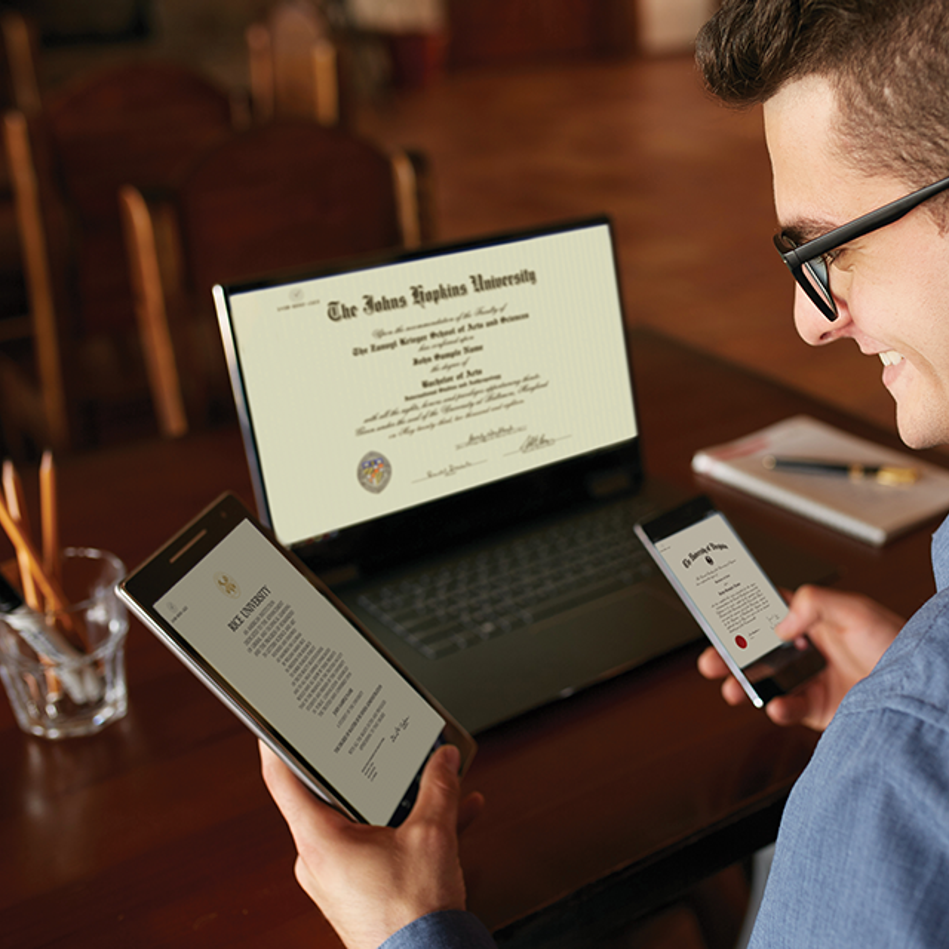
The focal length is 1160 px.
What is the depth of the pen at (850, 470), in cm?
124.8
